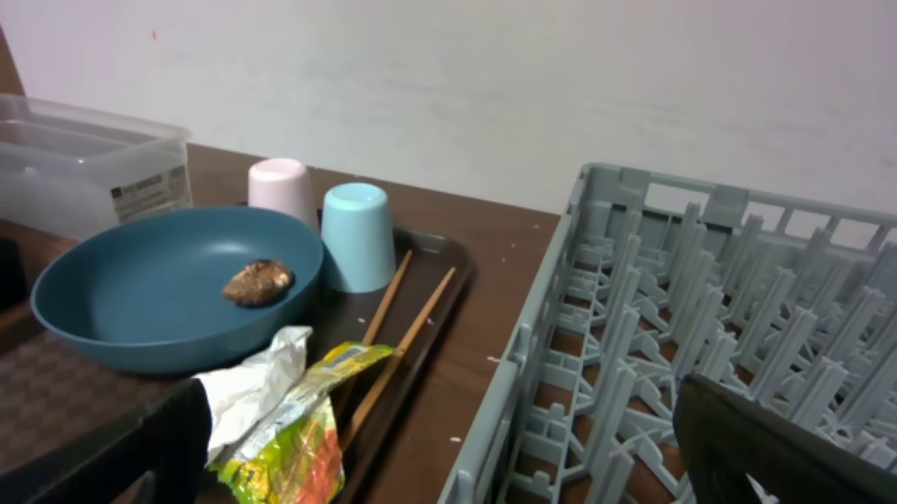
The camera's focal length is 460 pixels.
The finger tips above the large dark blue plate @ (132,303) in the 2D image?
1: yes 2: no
2: no
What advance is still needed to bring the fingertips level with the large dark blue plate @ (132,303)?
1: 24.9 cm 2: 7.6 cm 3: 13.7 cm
1: 24.9 cm
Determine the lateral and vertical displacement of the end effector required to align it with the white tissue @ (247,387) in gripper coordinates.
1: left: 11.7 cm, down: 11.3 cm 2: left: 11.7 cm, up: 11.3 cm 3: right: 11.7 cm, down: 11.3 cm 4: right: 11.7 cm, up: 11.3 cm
1: left: 11.7 cm, down: 11.3 cm
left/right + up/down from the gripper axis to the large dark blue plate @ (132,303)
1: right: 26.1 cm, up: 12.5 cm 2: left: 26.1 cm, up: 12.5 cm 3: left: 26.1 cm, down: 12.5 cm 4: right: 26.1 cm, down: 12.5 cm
3: left: 26.1 cm, down: 12.5 cm
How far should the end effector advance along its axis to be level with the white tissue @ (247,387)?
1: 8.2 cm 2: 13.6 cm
2: 13.6 cm
